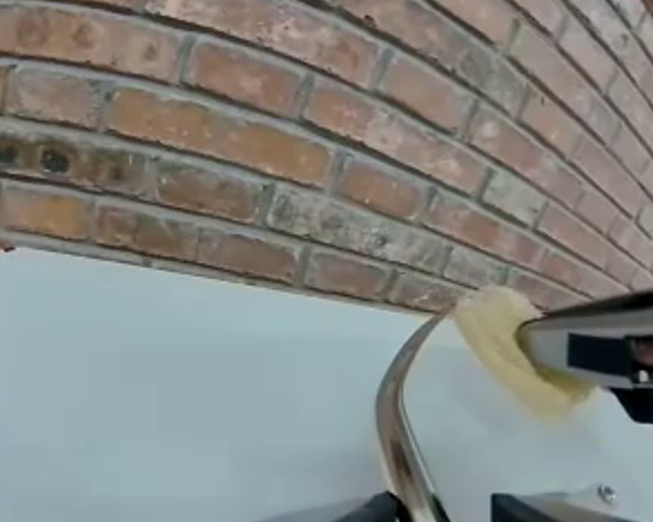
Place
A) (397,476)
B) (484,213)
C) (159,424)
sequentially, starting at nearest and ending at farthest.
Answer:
(397,476), (159,424), (484,213)

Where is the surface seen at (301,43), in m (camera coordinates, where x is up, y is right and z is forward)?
(0.215, -0.034, 0.332)

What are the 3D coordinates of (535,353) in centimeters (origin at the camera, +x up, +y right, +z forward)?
(-4.8, 11.2, 15.3)

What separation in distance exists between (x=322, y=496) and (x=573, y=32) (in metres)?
0.562

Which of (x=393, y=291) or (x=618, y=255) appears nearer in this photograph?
(x=393, y=291)

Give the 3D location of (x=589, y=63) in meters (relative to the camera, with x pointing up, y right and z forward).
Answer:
(0.299, 0.331, 0.356)

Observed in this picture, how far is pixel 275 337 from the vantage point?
0.249m

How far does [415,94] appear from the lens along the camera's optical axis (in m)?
0.363

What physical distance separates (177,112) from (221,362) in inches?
10.24

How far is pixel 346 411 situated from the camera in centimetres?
19.8

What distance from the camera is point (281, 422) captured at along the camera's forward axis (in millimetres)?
178

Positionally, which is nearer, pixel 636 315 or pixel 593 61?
pixel 636 315

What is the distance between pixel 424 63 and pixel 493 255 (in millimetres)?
282

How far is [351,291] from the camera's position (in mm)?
455

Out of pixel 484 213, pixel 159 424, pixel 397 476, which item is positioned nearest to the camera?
pixel 397 476

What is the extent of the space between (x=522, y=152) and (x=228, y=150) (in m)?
0.359

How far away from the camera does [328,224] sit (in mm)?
412

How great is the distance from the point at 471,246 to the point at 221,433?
40.7 centimetres

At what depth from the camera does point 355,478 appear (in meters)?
0.153

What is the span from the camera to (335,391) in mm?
212

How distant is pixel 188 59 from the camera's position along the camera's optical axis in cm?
32.4

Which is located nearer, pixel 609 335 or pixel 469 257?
pixel 609 335

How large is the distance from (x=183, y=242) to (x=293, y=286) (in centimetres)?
13.7
